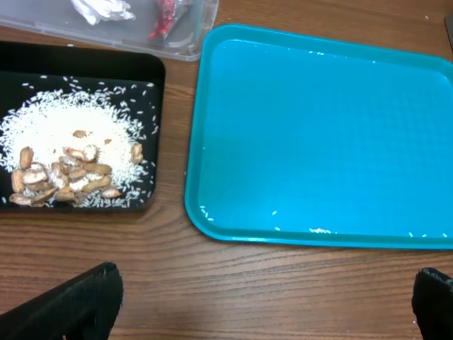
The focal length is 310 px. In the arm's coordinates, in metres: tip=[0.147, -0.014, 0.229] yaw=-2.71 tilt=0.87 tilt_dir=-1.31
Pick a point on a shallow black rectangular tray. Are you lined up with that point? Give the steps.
Shallow black rectangular tray: pixel (5, 64)
Where the gripper would land if lowered straight down: (218, 293)
Error right in the image ≈ -0.262 m
Error up in the image ≈ 0.239 m
Image right, in the arm's axes = (cos(yaw), sin(yaw)) = (cos(-2.71), sin(-2.71)) = (-0.908, -0.418)
Image up, in the arm's axes = (-sin(yaw), cos(yaw)) = (0.418, -0.908)
Move = error right × image right + error up × image up = -0.262 × (-0.908, -0.418) + 0.239 × (0.418, -0.908) = (0.338, -0.107) m
Target = tip + move = (0.147, -0.014) + (0.338, -0.107) = (0.485, -0.121) m
Distance to move = √(0.338² + (-0.107)²) = 0.355 m
Lined up (within 0.02 m)? 0.355 ≥ 0.02, so no
